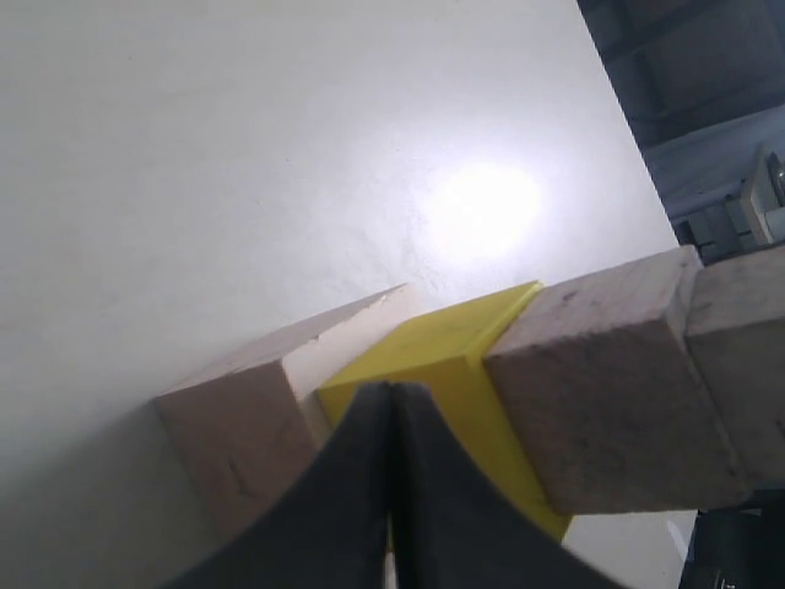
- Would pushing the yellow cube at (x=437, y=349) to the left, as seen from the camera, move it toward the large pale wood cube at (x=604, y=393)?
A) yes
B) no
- B
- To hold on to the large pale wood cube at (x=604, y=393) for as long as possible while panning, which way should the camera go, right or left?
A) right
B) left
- A
